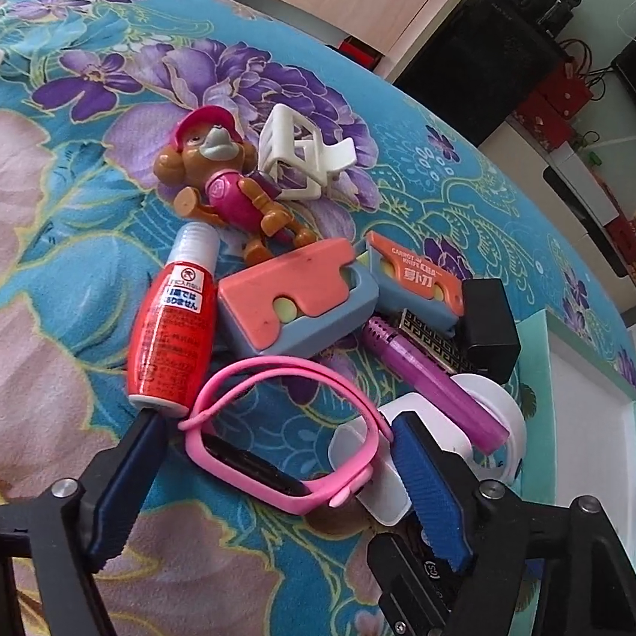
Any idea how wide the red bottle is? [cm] 2.8 cm
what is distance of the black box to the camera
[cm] 17.0 cm
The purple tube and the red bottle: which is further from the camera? the purple tube
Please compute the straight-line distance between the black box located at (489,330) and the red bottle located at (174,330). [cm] 15.4 cm
